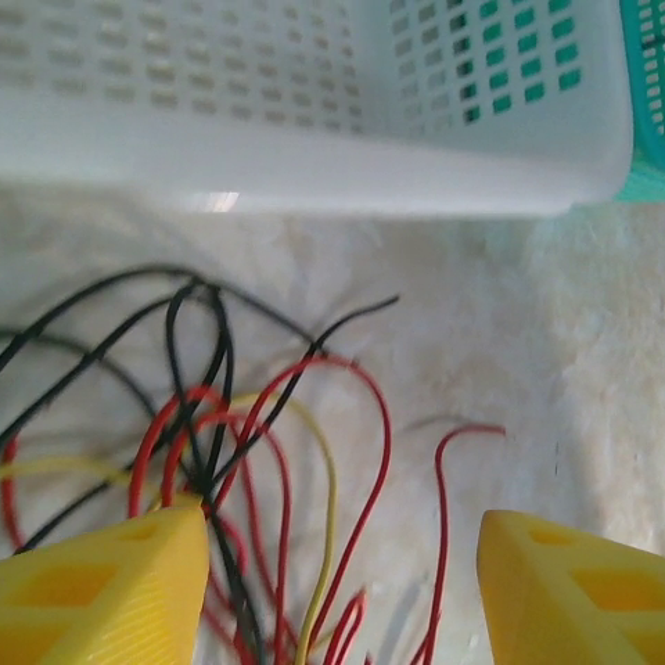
Prompt: remaining end effector advance to the white basket at (475, 107)? Round it. Reply in plain English.
Response: The white basket at (475, 107) is 18cm ahead.

Prompt: To grab the white basket at (475, 107), do I steer left or right? Reply in plain English.
Response: Easy: right.

Prompt: In the eye-in-hand camera, how far vertically is the white basket at (475, 107) from the gripper's approach line? Round it. Reply in plain English.
Response: It's 6cm up.

